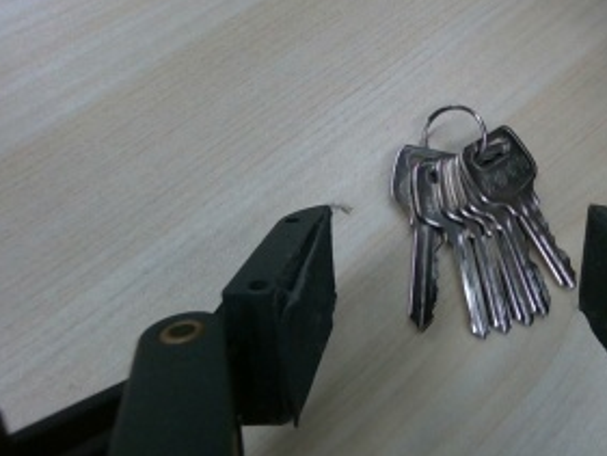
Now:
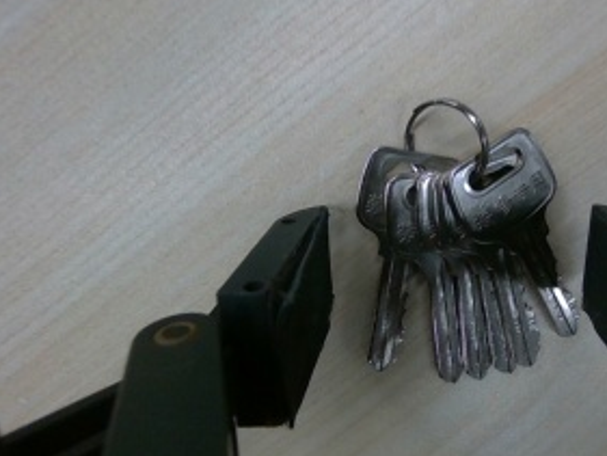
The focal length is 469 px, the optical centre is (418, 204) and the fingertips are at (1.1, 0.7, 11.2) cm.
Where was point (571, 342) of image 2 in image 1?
[572, 298]
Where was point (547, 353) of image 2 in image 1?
[557, 306]
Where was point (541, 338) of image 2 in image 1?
[548, 291]
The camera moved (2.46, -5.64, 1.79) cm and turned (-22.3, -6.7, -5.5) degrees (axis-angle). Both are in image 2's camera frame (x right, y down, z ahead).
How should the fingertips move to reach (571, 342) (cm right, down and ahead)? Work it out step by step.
Match in image 1: (572, 298)
Lens distortion: small
With the camera's turn undone = (572, 298) rotated by (22.3, 6.7, 5.5) degrees = (633, 131)
Parallax in y = 131 - 342 = -211 px
Pixels from centre = 131 - 204 = -73 px
Depth = (focal length * move down - pixels from centre * move ahead) / parallax = (469 * (-5.64) - (-73) * 1.79) / (-211) = (-2645.16 - (-130.67)) / (-211) = -2514.49 / (-211) = 11.9 cm
Right of the camera = (x - centre x) * depth / focal length = (571 - 418) * 11.9 / 469 = 3.9 cm
Down from the camera = (y - centre y) * depth / focal length = (342 - 204) * 11.9 / 469 = 3.5 cm
From the fingertips = (right, down, depth) - fingertips = (3.9, 3.5, 11.9) - (1.1, 0.7, 11.2) = (2.8, 2.8, 0.7) cm
Between the fingers? no
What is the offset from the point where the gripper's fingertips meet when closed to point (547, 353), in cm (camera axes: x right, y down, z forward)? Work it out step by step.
Match in image 1: (557, 306)
Lens distortion: small
With the camera's turn undone = (557, 306) rotated by (22.3, 6.7, 5.5) degrees = (615, 138)
Parallax in y = 138 - 353 = -215 px
Pixels from centre = 138 - 204 = -66 px
Depth = (focal length * move down - pixels from centre * move ahead) / parallax = (469 * (-5.64) - (-66) * 1.79) / (-215) = (-2645.16 - (-118.14)) / (-215) = -2527.02 / (-215) = 11.8 cm
Right of the camera = (x - centre x) * depth / focal length = (547 - 418) * 11.8 / 469 = 3.2 cm
Down from the camera = (y - centre y) * depth / focal length = (353 - 204) * 11.8 / 469 = 3.7 cm
From the fingertips = (right, down, depth) - fingertips = (3.2, 3.7, 11.8) - (1.1, 0.7, 11.2) = (2.1, 3.0, 0.6) cm
Between the fingers? no
